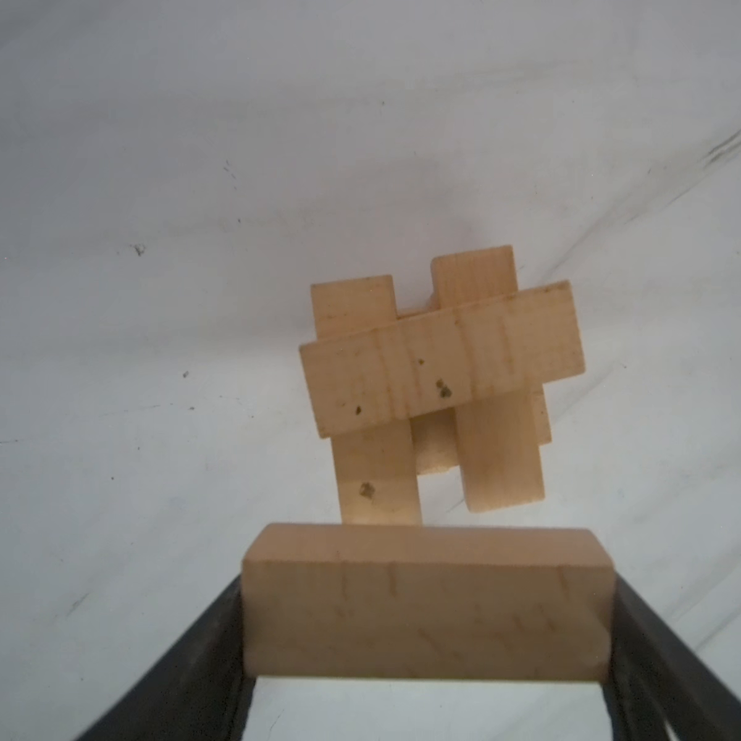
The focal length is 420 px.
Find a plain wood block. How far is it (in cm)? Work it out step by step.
Pixel: (465, 353)
Endpoints: (309, 393), (577, 325)
Size in pixels = sqrt((577 - 309)^2 + (393 - 325)^2) = 276 px
Physical size: about 7.3 cm
Depth = focal length * physical size / size in pixels = 420 * 7.3 / 276 = 11.1 cm
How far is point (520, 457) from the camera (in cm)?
12.8
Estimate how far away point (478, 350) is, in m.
0.111
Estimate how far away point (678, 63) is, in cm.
18.3
